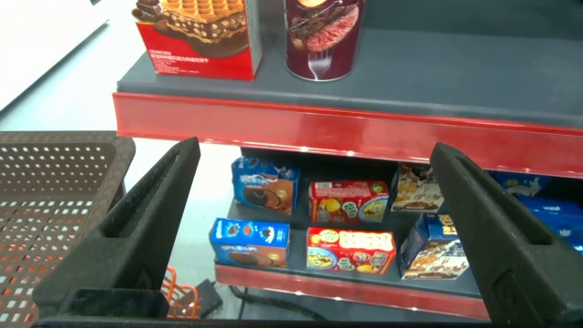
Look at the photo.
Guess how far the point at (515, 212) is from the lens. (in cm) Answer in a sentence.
The point at (515, 212) appears at a camera distance of 8.8 centimeters.
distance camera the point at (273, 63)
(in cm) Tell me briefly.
The depth of the point at (273, 63) is 29.0 centimeters.
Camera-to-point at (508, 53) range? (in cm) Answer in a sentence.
The camera sees the point at (508, 53) at a depth of 30.0 centimeters.
